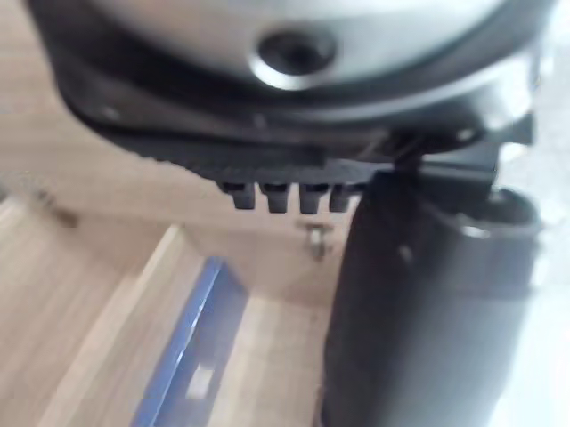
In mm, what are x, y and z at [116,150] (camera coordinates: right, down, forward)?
(-243, -106, 355)

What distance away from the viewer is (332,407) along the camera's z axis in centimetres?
8.1

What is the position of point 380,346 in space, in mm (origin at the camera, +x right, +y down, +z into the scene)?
(19, 27, 62)

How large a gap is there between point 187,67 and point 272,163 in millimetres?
24

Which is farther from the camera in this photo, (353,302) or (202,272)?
(202,272)

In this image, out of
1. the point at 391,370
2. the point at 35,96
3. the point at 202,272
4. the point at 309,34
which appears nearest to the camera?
the point at 309,34

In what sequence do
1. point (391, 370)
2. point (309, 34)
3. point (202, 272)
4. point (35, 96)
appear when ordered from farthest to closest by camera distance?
point (202, 272), point (35, 96), point (391, 370), point (309, 34)

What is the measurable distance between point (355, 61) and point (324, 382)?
8.9 centimetres

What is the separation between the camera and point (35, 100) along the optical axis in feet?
1.093

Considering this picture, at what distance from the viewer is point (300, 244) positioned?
0.389 meters

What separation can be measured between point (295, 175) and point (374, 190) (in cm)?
2.1

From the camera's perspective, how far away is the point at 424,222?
5.0 cm

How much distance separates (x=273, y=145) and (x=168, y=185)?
0.366 metres

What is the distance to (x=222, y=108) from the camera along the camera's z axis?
50 mm

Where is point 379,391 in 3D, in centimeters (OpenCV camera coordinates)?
(2.0, 3.9, 6.5)

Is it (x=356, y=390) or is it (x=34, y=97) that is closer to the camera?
(x=356, y=390)

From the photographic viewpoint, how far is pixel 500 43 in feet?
0.125

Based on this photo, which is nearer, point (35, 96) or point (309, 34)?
point (309, 34)

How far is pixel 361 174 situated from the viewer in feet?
0.214

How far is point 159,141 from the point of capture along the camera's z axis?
57 millimetres

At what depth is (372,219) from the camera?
61 millimetres

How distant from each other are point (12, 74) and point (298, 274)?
478mm

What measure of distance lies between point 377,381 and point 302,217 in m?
0.280
